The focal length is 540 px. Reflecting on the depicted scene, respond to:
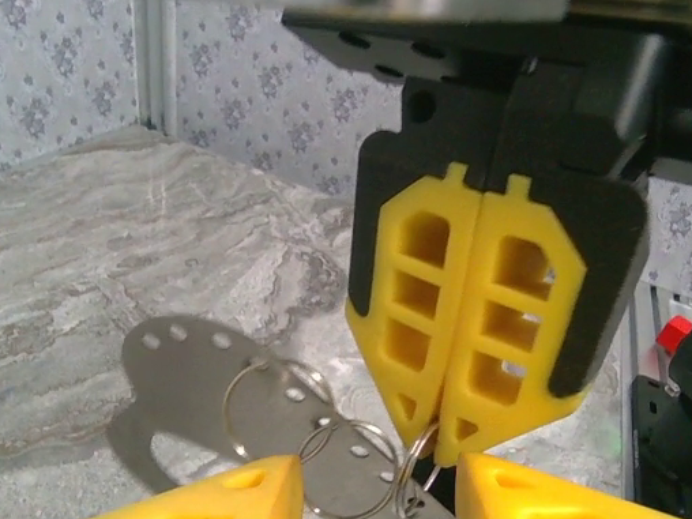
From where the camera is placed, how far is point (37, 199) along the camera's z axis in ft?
1.966

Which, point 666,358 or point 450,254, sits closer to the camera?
point 450,254

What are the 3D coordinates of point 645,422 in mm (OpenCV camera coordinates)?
(263, 143, 449)

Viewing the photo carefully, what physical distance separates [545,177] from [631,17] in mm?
26

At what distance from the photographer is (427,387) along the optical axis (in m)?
0.109

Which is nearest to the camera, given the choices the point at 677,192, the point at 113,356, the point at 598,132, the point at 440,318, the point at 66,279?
the point at 598,132

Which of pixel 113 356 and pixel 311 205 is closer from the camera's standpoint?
pixel 113 356

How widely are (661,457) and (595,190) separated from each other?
42.8cm

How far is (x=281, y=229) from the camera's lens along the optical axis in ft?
2.084

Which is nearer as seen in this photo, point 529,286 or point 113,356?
point 529,286

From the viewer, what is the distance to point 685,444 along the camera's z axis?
387mm

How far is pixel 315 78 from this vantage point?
0.751 meters

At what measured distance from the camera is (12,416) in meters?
0.371

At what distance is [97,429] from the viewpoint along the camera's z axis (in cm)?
37.3

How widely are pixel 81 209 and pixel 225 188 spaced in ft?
0.556

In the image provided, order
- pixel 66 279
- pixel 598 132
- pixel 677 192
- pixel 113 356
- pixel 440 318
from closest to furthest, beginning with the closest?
pixel 598 132
pixel 440 318
pixel 113 356
pixel 66 279
pixel 677 192

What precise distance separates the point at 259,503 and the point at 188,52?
0.844 meters

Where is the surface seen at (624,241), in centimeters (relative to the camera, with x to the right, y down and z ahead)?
(4.3, -0.3, 8.0)

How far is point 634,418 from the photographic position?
0.459 metres

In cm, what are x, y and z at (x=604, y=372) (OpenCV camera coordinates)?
(25.7, 11.2, 51.4)

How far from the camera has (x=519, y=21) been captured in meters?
0.084

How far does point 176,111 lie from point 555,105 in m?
0.871

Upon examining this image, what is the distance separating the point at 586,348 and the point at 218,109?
2.701ft
